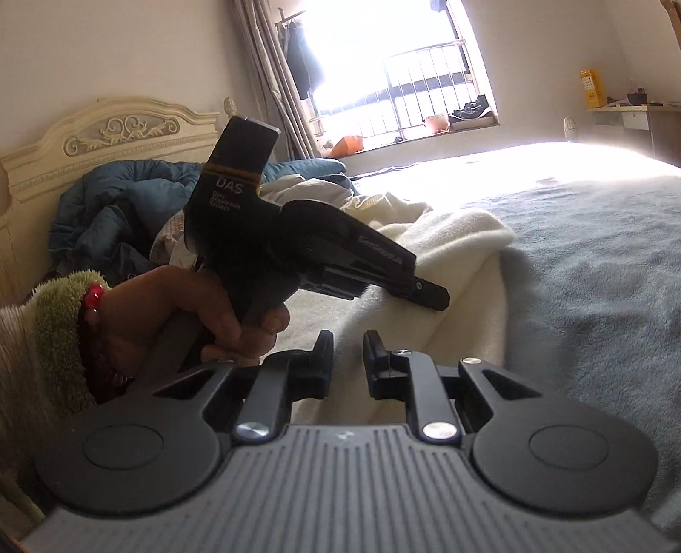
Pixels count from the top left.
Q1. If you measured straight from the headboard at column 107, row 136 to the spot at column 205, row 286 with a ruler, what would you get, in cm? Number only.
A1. 155.4

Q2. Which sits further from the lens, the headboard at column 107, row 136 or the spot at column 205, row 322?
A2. headboard at column 107, row 136

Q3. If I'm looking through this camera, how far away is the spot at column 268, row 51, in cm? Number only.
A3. 211.9

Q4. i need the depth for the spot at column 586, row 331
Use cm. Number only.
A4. 17.2

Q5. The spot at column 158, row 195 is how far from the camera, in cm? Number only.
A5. 92.3

